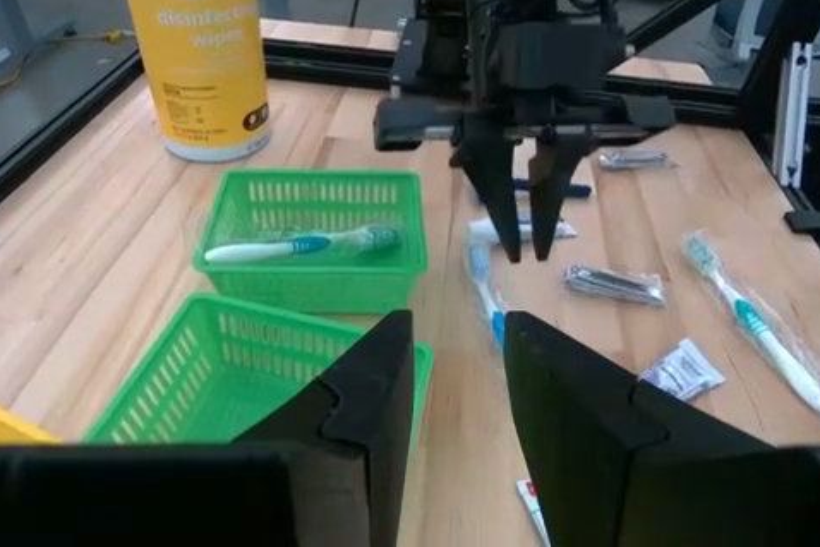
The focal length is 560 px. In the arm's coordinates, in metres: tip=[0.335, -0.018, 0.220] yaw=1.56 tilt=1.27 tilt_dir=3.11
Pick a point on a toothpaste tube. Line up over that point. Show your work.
Toothpaste tube: pixel (683, 374)
Going straight down, the gripper lands: below the image
Offset right in the image ≈ 0.185 m
Offset up in the image ≈ 0.164 m
Image right, in the arm's axes = (cos(yaw), sin(yaw)) = (cos(1.56), sin(1.56)) = (0.011, 1.000)
Image up, in the arm's axes = (-sin(yaw), cos(yaw)) = (-1.000, 0.011)
Move = offset right × image right + offset up × image up = 0.185 × (0.011, 1.000) + 0.164 × (-1.000, 0.011) = (-0.162, 0.187) m
Target = tip + move = (0.335, -0.018) + (-0.162, 0.187) = (0.173, 0.169) m
Length of the move = √((-0.162)² + 0.187²) = 0.247 m
Lined up already (within 0.02 m)? 0.247 ≥ 0.02, so no
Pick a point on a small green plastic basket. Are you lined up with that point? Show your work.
Small green plastic basket: pixel (275, 203)
Going straight down, the gripper lands: below the image
Offset right in the image ≈ -0.106 m
Offset up in the image ≈ 0.292 m
Image right, in the arm's axes = (cos(yaw), sin(yaw)) = (cos(1.56), sin(1.56)) = (0.011, 1.000)
Image up, in the arm's axes = (-sin(yaw), cos(yaw)) = (-1.000, 0.011)
Move = offset right × image right + offset up × image up = -0.106 × (0.011, 1.000) + 0.292 × (-1.000, 0.011) = (-0.293, -0.103) m
Target = tip + move = (0.335, -0.018) + (-0.293, -0.103) = (0.042, -0.121) m
Length of the move = √((-0.293)² + (-0.103)²) = 0.311 m
Lined up (within 0.02 m)? 0.311 ≥ 0.02, so no
